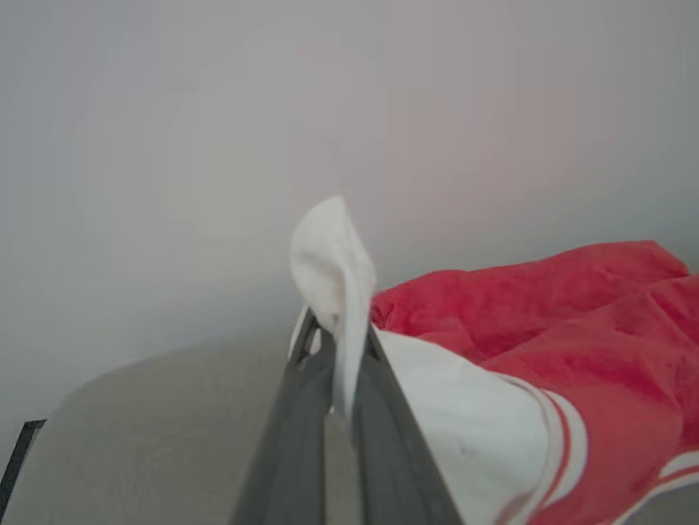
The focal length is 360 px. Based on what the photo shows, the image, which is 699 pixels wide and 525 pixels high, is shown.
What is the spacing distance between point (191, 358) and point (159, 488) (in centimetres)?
10.4

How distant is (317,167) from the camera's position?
349 millimetres

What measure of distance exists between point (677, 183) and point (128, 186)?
0.615m

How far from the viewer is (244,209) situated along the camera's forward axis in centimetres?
36.7

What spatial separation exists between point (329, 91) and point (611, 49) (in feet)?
0.878

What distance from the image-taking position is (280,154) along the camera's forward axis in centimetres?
33.7

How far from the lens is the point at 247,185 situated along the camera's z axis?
1.150ft

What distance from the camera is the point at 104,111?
0.964 feet

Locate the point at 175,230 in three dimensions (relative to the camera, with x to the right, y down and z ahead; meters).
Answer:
(-0.186, -0.034, 0.372)

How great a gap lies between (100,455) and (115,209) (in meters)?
0.223

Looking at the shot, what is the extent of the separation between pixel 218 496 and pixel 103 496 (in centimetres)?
9.2

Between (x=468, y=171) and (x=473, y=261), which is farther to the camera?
(x=473, y=261)

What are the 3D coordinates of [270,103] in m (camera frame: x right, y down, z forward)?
(-0.071, -0.142, 0.311)

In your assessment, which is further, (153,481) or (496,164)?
(496,164)

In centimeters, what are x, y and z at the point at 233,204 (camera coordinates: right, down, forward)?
(-12.0, -6.0, 36.2)

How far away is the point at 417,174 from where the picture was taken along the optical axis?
1.213 feet

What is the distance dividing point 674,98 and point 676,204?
0.156 m

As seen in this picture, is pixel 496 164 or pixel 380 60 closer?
pixel 380 60

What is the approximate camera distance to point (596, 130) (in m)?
0.366

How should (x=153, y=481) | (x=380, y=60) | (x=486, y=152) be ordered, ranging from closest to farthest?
(x=153, y=481), (x=380, y=60), (x=486, y=152)

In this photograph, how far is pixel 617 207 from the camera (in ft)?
1.422

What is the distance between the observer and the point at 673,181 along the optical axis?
0.417 meters

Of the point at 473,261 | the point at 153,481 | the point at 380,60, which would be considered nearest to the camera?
the point at 153,481
